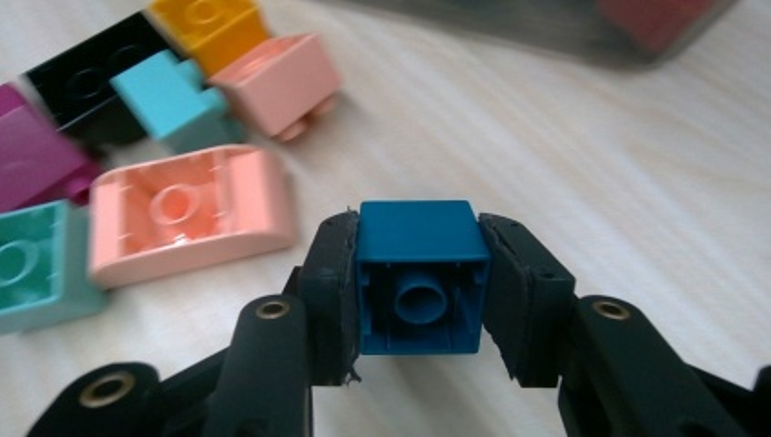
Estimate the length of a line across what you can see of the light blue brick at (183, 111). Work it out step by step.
Real size ~ 3.4 cm
Endpoints: (144, 60), (208, 145)
Size in pixels = sqrt((208 - 144)**2 + (145 - 60)**2) = 106 px
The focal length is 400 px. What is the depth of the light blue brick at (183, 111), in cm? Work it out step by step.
Depth = focal length * real size / size in pixels = 400 * 3.4 / 106 = 12.8 cm
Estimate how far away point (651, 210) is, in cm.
14.2
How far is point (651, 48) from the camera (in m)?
0.153
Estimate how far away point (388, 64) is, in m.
0.169
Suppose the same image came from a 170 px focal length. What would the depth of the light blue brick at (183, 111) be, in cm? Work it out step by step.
Depth = focal length * real size / size in pixels = 170 * 3.4 / 106 = 5.5 cm
